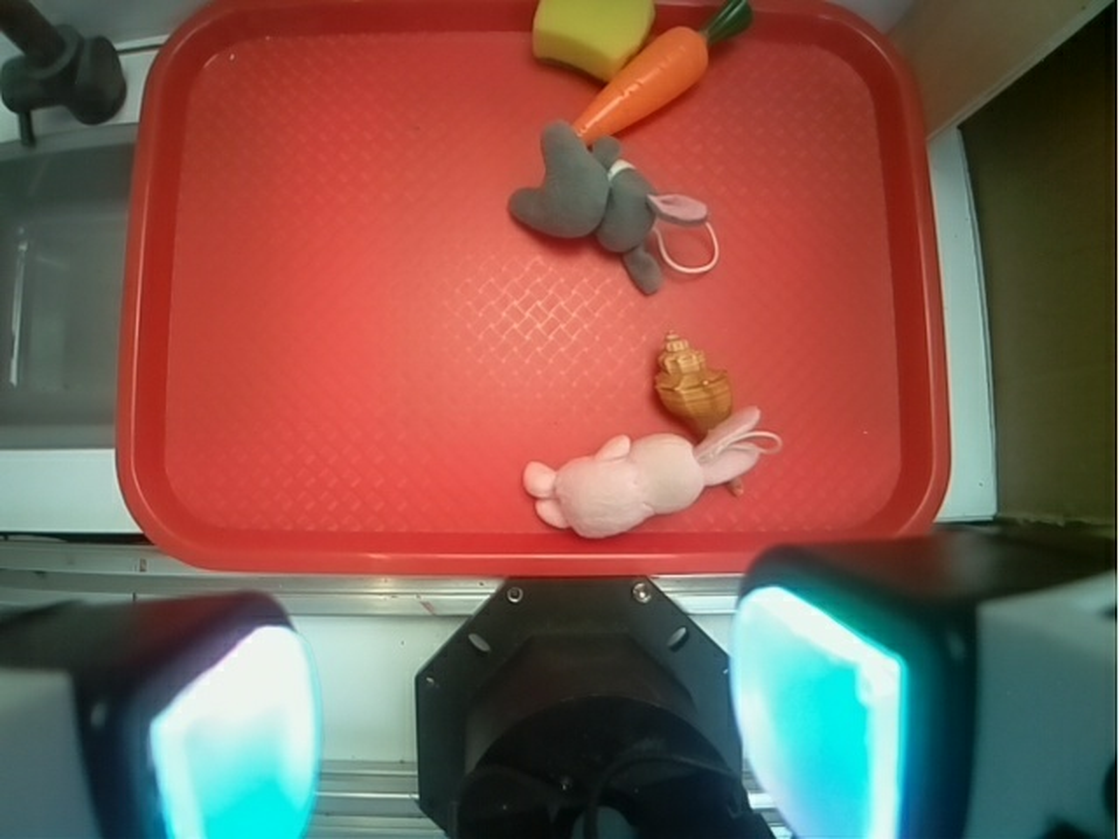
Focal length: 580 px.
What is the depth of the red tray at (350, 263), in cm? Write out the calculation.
True span ≈ 40.6 cm
Opposite edges: (126, 288), (939, 288)
Apparent span = 939 - 126 = 813 px
Depth = focal length * true span / apparent span = 580 * 40.6 / 813 = 29.0 cm
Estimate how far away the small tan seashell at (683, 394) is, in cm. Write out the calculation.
True span ≈ 2.9 cm
Opposite edges: (667, 413), (708, 366)
Apparent span = sqrt((708 - 667)^2 + (413 - 366)^2) = 62 px
Depth = focal length * true span / apparent span = 580 * 2.9 / 62 = 27.1 cm
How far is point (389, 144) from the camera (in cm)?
29.2
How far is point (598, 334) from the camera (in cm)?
28.8
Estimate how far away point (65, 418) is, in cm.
28.3
